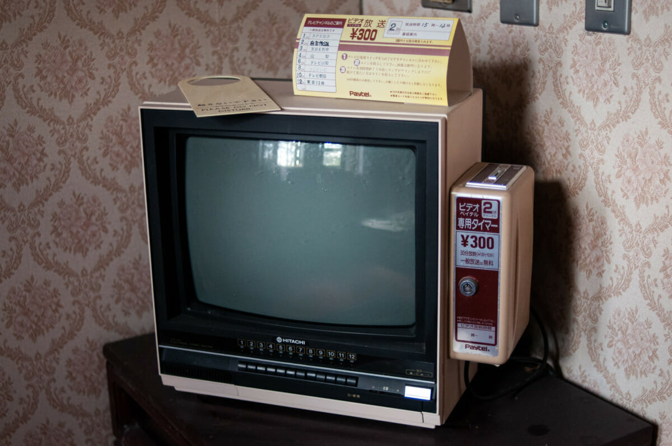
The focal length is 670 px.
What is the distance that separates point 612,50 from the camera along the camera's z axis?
1108 mm

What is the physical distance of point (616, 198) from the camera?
1157mm

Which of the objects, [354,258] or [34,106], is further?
[34,106]

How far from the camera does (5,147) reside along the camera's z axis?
131cm

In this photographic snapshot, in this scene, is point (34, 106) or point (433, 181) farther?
point (34, 106)

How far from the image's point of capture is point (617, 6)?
1073 mm

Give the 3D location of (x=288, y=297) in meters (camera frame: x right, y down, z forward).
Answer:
(-0.08, 0.13, 1.17)

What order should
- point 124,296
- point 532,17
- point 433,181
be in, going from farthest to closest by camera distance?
point 124,296, point 532,17, point 433,181

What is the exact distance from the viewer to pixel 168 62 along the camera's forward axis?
1.44 metres

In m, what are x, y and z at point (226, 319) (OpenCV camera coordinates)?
(-0.20, 0.18, 1.22)

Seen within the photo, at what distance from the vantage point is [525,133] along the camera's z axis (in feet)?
4.26

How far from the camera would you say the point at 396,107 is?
1029mm

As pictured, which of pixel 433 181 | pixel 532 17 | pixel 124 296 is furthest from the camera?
pixel 124 296

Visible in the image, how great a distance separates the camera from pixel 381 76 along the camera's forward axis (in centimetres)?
107

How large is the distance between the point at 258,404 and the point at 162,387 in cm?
21

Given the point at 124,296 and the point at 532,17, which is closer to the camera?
the point at 532,17

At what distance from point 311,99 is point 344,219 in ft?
0.69

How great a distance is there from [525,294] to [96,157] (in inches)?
35.9

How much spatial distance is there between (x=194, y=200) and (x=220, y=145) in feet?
0.39

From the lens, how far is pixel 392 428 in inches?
44.9

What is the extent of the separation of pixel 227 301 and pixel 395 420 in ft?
1.22

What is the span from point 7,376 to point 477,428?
970mm

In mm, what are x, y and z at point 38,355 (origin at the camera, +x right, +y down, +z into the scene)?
(-638, 284, 1430)
